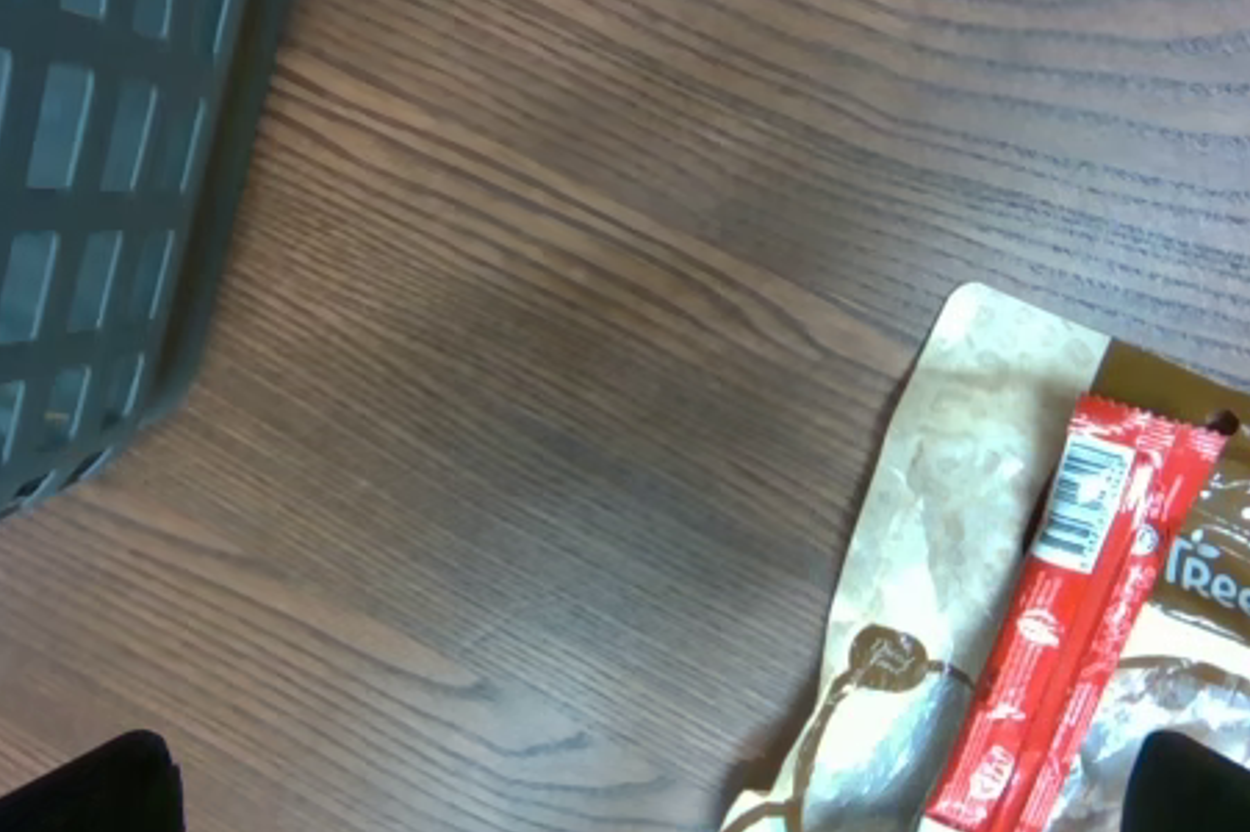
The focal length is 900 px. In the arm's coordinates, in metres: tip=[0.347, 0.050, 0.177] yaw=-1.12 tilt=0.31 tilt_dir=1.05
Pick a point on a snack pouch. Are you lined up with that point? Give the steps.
Snack pouch: at (1107, 655)
Where the gripper would land: (741, 459)
Error right in the picture ≈ 0.097 m
Error up in the picture ≈ -0.039 m
Picture right, in the arm's axes = (cos(yaw), sin(yaw)) = (cos(-1.12), sin(-1.12)) = (0.436, -0.900)
Picture up, in the arm's axes = (-sin(yaw), cos(yaw)) = (0.900, 0.436)
Move = error right × picture right + error up × picture up = 0.097 × (0.436, -0.900) + (-0.039) × (0.900, 0.436) = (0.007, -0.104) m
Target = tip + move = (0.347, 0.050) + (0.007, -0.104) = (0.354, -0.054) m
Distance to move = √(0.007² + (-0.104)²) = 0.104 m
Lined up (within 0.02 m)? 0.104 ≥ 0.02, so no
